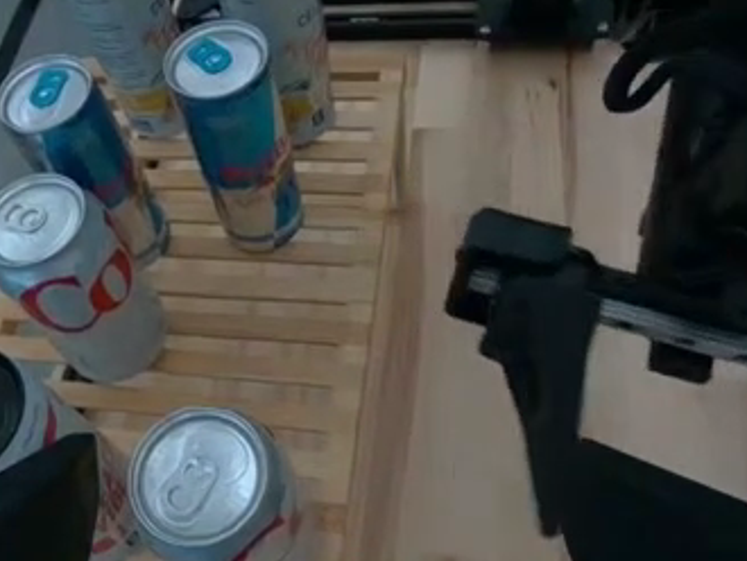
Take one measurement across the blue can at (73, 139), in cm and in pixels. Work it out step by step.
Physical size ≈ 13.5 cm
Endpoints: (23, 64), (153, 258)
Size in pixels = sqrt((153 - 23)^2 + (258 - 64)^2) = 234 px
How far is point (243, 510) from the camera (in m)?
0.267
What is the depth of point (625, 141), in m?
0.651
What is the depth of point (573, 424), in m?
0.232
